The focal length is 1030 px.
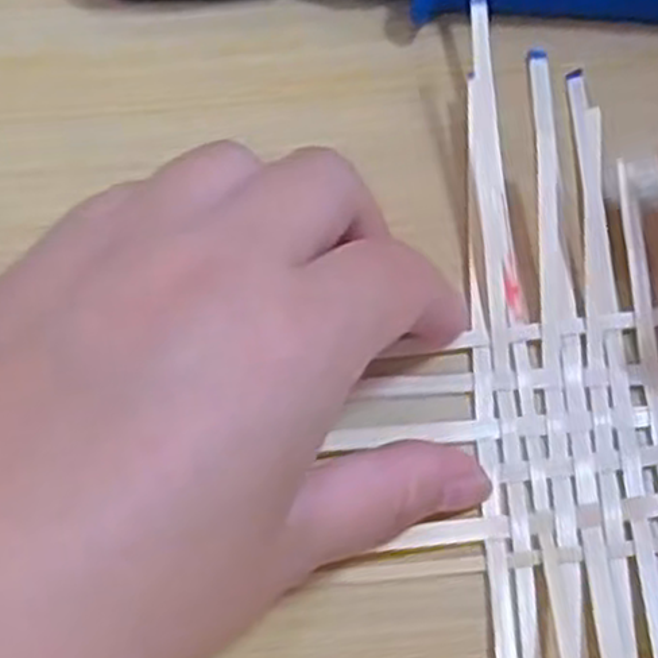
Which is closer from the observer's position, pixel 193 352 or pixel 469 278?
pixel 193 352

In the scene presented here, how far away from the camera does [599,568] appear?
23.0 cm

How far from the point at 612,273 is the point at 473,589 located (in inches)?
3.46

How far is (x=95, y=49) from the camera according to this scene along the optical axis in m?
0.294

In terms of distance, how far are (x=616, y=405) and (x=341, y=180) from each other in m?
0.088

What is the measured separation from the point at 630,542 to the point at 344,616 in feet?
0.226

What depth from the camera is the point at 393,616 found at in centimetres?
23.0

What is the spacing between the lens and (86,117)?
0.942ft

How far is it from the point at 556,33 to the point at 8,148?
0.152m

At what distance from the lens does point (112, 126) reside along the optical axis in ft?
0.939

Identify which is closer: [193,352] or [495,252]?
[193,352]

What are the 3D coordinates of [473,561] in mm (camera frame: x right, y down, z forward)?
(34, 54, 233)

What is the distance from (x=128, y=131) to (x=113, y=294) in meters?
0.114

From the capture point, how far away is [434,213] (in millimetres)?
271

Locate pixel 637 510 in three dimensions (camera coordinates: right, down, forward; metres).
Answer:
(0.073, 0.043, 0.235)

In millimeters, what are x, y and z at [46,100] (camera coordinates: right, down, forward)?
(-75, -61, 288)

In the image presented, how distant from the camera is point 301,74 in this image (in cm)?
29.2

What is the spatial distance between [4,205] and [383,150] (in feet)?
0.327

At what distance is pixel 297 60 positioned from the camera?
0.962 ft

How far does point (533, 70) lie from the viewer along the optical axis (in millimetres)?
284
